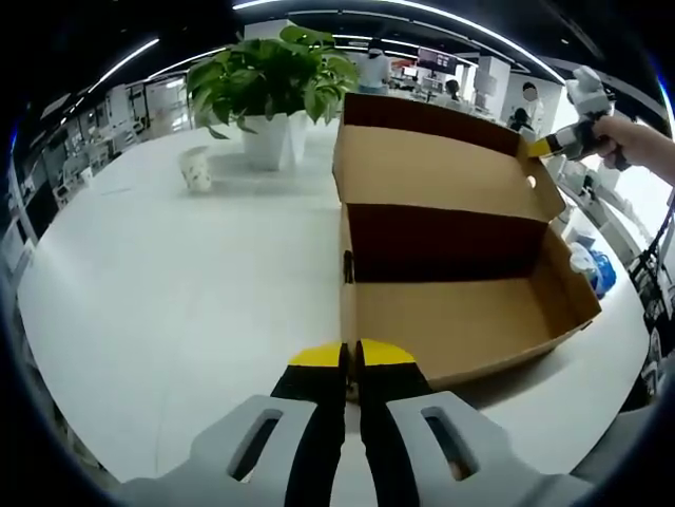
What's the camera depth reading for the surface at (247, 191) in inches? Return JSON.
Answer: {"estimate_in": 15.0}
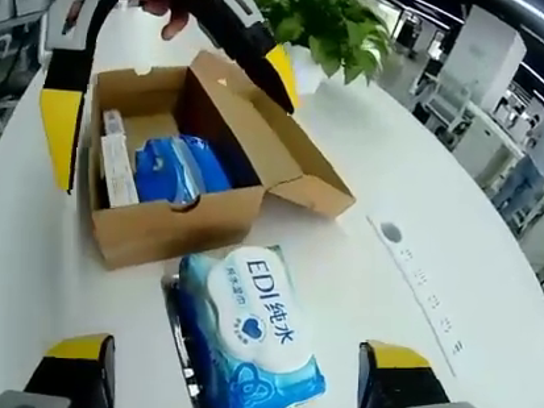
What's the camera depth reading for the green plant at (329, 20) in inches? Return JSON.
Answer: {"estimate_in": 19.8}
